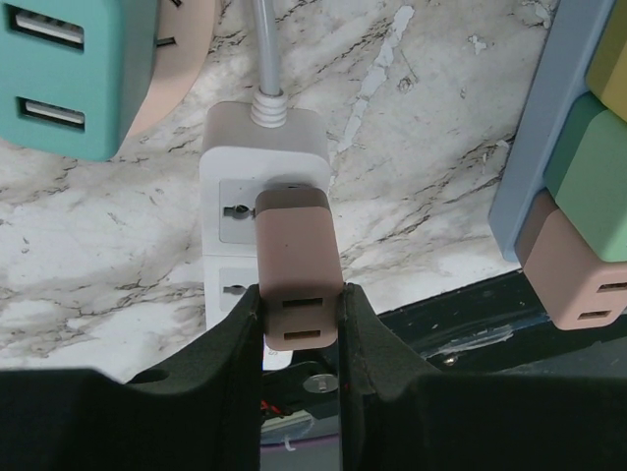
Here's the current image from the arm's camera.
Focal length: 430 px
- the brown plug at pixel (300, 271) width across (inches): 1
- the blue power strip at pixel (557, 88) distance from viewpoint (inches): 6
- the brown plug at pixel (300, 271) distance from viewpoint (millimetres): 130
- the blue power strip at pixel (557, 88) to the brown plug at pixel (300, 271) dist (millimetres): 115
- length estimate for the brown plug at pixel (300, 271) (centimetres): 5
